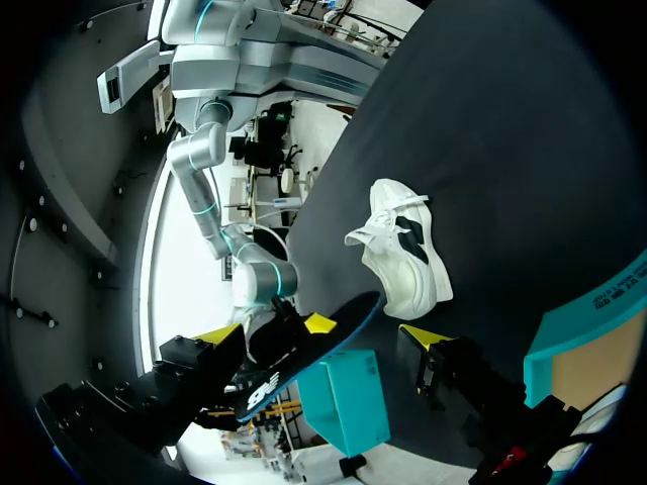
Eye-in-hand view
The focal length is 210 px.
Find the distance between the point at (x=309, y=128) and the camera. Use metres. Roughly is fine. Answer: ~3.1m
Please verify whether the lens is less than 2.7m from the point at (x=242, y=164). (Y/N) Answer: N
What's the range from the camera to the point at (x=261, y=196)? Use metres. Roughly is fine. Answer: ~3.9m
